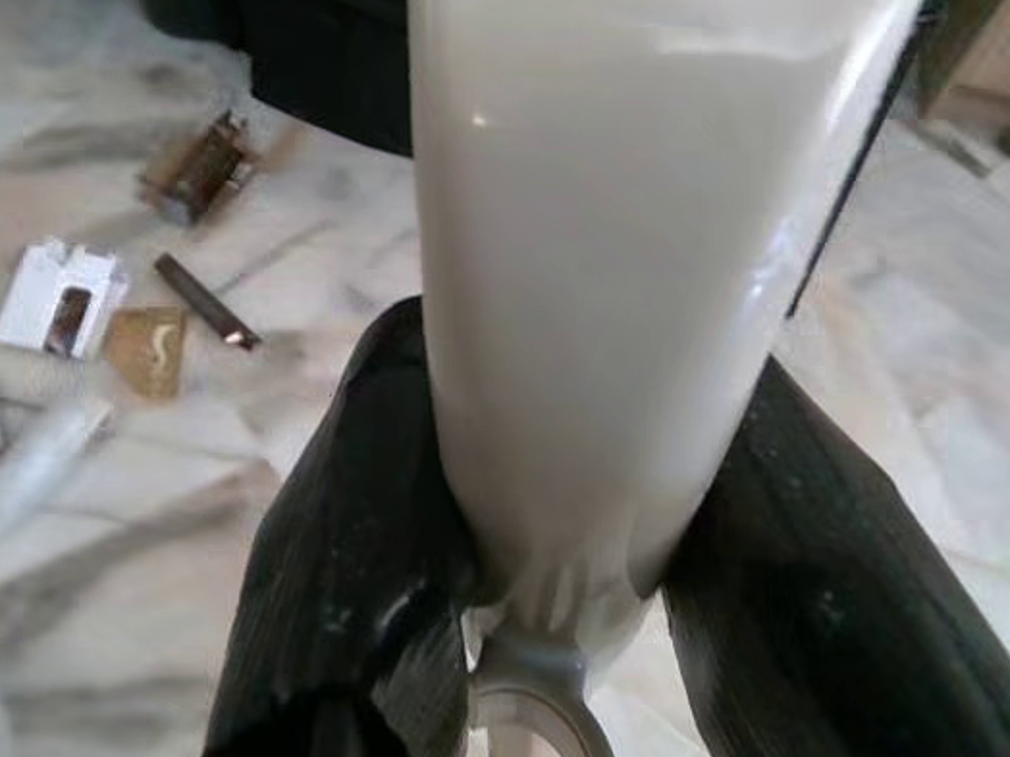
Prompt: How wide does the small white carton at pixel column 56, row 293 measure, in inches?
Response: 5.0 inches

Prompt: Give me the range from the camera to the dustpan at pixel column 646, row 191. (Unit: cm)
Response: 6.4 centimetres

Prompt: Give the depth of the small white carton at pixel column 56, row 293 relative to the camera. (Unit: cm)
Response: 93.2 centimetres

